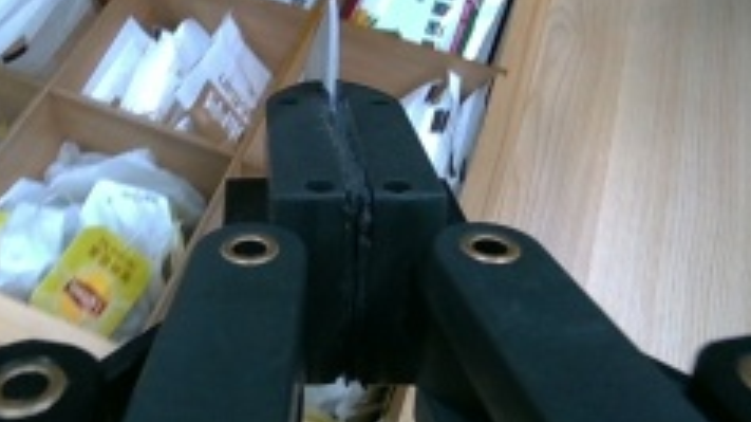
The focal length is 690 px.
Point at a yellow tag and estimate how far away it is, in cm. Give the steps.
Pixel: (93, 283)
Endpoints: (62, 260), (128, 309)
Apparent size = sqrt((128 - 62)^2 + (309 - 260)^2) = 82 px
True size ≈ 2.5 cm
Distance from the camera = focal length * true size / apparent size = 690 * 2.5 / 82 = 21.0 cm
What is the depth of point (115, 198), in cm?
21.7
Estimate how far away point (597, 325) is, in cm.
6.3
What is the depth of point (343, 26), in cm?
25.1
